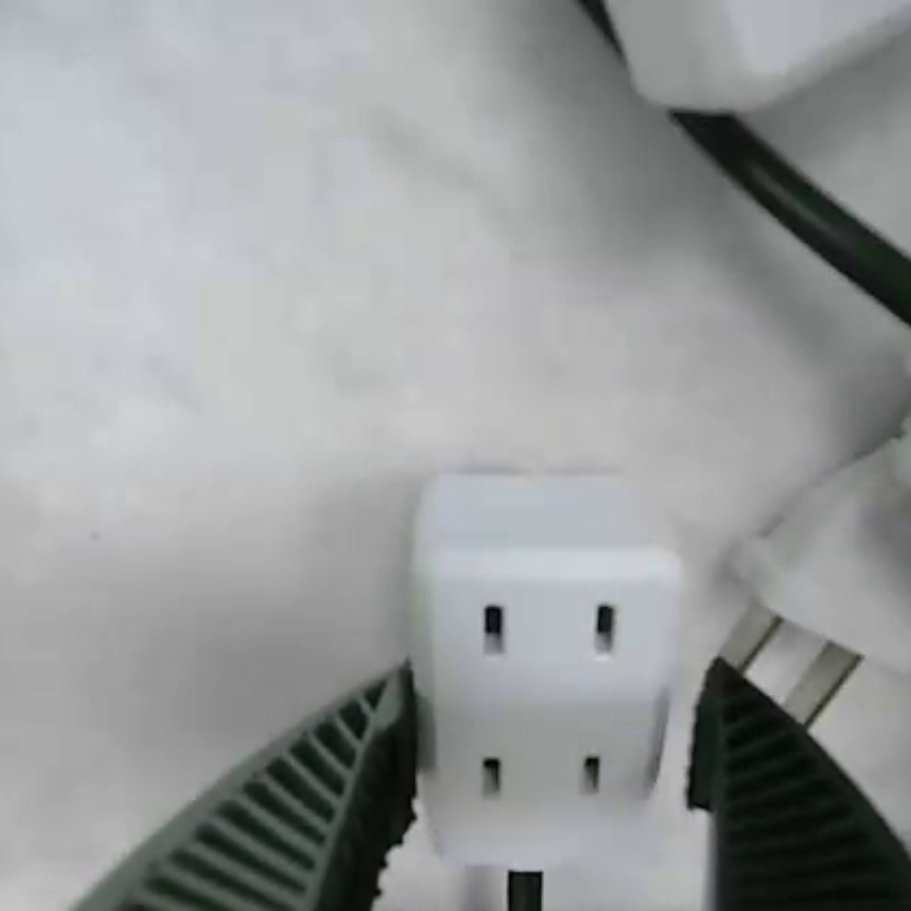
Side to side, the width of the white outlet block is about 3.0 cm.
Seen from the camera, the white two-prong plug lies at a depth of 12.3 cm.
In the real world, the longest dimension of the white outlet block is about 5.0 cm.
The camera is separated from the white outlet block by 10.8 cm.
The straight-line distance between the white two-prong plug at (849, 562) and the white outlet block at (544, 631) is 4.2 cm.
